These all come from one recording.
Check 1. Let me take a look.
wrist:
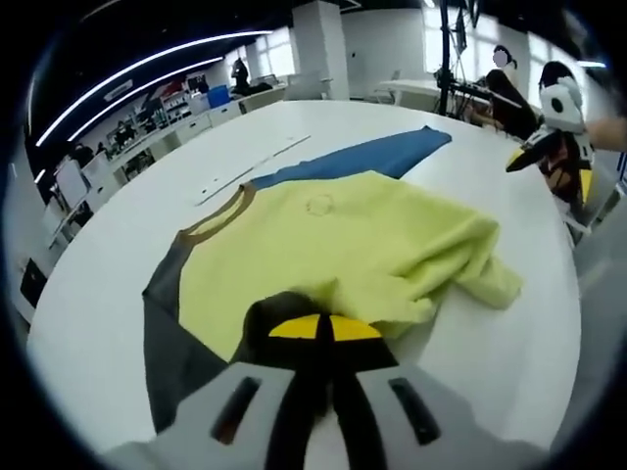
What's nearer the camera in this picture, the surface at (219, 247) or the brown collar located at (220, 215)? surface at (219, 247)
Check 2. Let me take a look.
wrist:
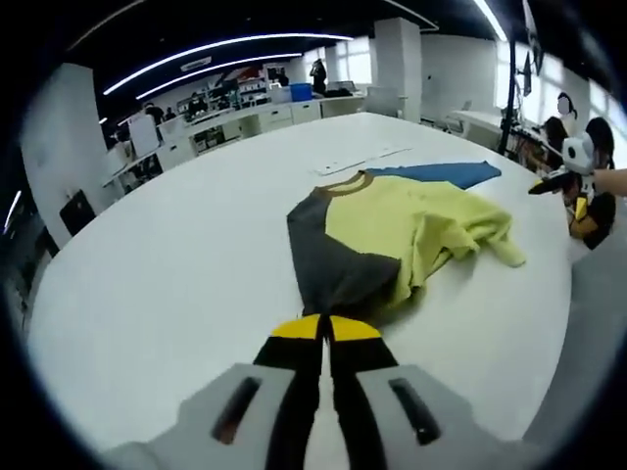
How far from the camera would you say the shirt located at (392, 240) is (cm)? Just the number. 27.8
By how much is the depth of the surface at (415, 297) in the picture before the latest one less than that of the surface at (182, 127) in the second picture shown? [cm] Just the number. 139.6
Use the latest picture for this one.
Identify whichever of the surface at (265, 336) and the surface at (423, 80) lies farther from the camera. surface at (423, 80)
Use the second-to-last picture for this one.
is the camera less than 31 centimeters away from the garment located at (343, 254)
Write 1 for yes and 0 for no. 1
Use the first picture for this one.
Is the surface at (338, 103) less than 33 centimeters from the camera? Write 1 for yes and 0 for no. 0
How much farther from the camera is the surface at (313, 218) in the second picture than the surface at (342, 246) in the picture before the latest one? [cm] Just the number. 14.0
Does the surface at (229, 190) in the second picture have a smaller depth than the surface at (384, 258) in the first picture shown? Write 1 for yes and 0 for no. 0
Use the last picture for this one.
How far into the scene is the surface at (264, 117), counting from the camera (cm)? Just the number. 198.6
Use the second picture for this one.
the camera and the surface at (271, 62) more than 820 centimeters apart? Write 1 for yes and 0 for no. 0
